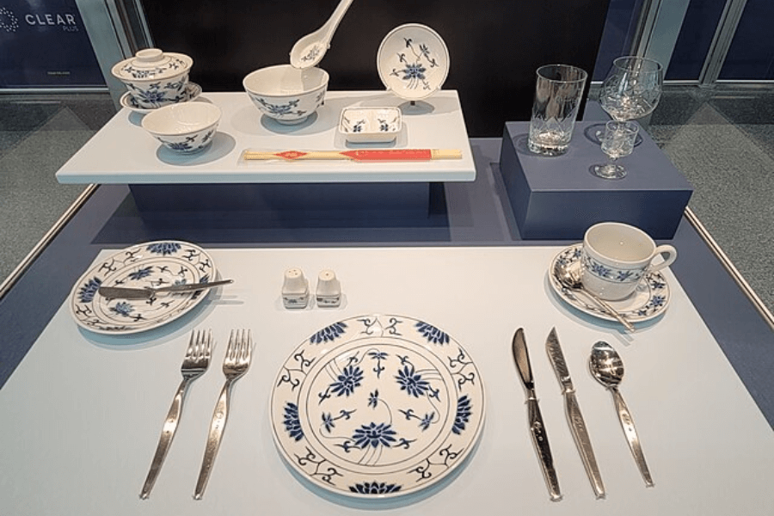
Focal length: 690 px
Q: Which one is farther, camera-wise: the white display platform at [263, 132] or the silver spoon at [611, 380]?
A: white display platform
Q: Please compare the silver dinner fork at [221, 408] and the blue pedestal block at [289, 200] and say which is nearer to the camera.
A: silver dinner fork
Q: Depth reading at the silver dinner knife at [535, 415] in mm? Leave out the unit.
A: 668
